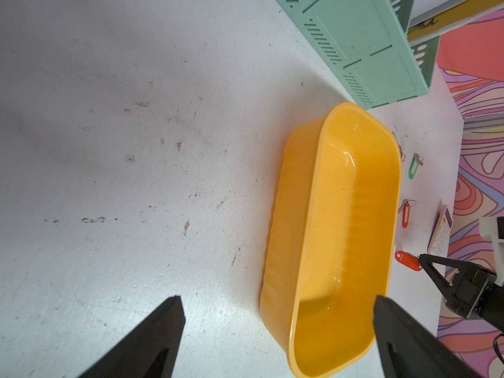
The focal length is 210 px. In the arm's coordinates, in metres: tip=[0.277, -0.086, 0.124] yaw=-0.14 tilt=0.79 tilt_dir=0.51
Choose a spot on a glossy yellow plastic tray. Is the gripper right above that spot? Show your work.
Glossy yellow plastic tray: pixel (332, 235)
Where the gripper would land: (194, 249)
Offset right in the image ≈ 0.187 m
Offset up in the image ≈ -0.016 m (measured in the arm's xy plane; from this camera angle, the point appears above the landing spot)
Image right, in the arm's axes = (cos(yaw), sin(yaw)) = (cos(-0.14), sin(-0.14)) = (0.990, -0.140)
Image up, in the arm's axes = (-sin(yaw), cos(yaw)) = (0.140, 0.990)
Move = offset right · image right + offset up · image up = 0.187 · (0.990, -0.140) + (-0.016) · (0.140, 0.990) = (0.183, -0.042) m
New position = tip + move = (0.277, -0.086) + (0.183, -0.042) = (0.460, -0.128) m
Distance to move = √(0.183² + (-0.042)²) = 0.188 m
Lined up (within 0.02 m)? 0.188 ≥ 0.02, so no
